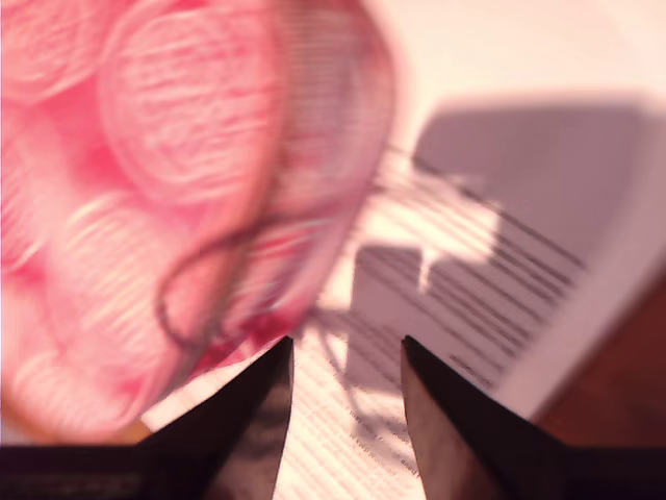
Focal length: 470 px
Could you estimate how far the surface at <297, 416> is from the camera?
237 mm.
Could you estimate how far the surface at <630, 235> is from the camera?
168 mm.
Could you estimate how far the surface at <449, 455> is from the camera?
91 mm.
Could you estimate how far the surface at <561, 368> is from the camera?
183 mm.
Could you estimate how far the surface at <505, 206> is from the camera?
185 mm.
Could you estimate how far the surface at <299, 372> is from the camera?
234 mm.
